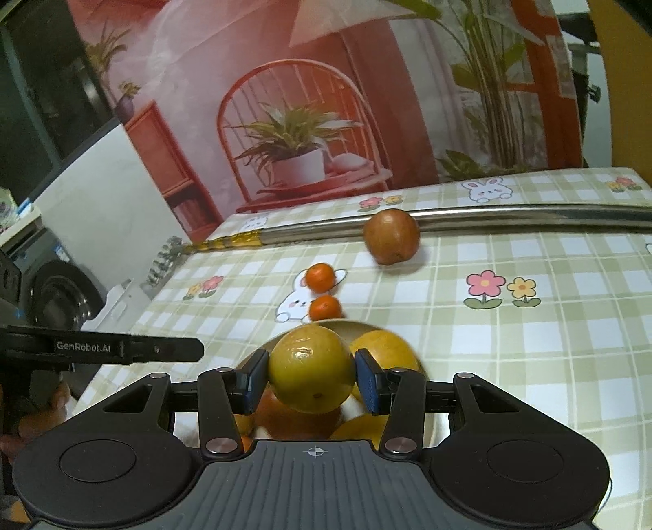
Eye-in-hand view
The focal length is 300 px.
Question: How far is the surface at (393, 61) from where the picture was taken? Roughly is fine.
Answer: 50 cm

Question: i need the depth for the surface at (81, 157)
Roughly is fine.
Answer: 105 cm

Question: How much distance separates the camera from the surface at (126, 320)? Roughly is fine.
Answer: 112 cm

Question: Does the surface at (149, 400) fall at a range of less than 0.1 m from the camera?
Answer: yes

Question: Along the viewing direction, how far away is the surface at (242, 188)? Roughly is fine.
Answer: 85 cm

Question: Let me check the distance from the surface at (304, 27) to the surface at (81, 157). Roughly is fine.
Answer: 123 cm

